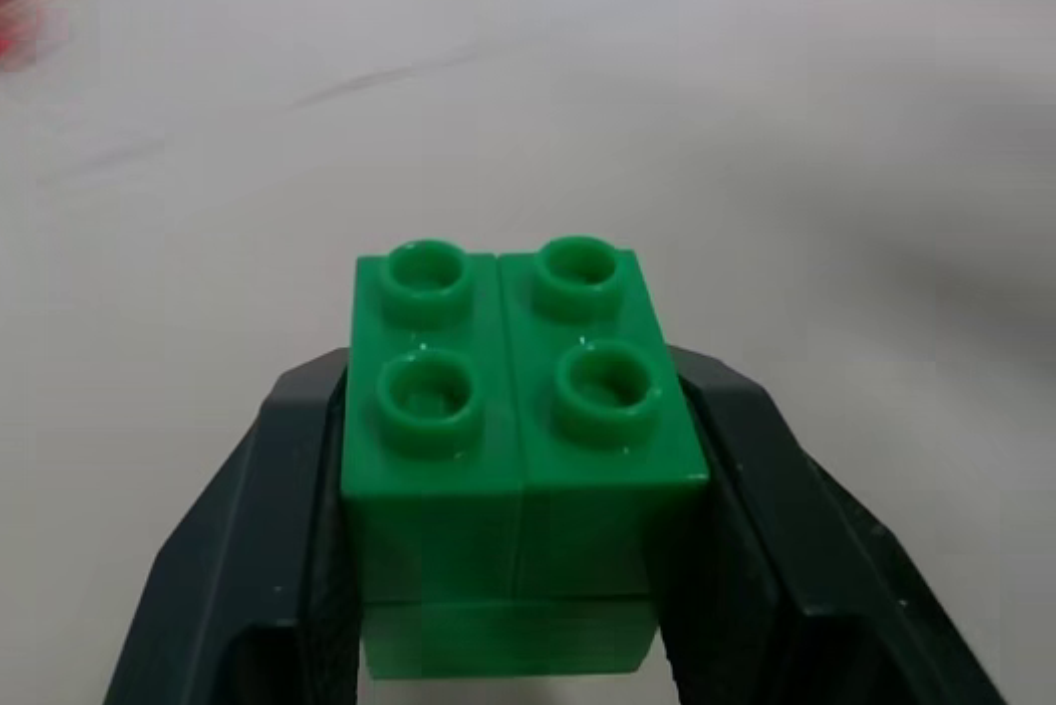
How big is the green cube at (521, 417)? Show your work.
Actual size ≈ 5.0 cm
Edges: (517, 251), (529, 675)
Size in the image = √((529 - 517)² + (675 - 251)²) = 424 px
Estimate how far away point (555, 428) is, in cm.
7.1
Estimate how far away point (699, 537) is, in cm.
7.0
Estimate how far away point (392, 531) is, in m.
0.070
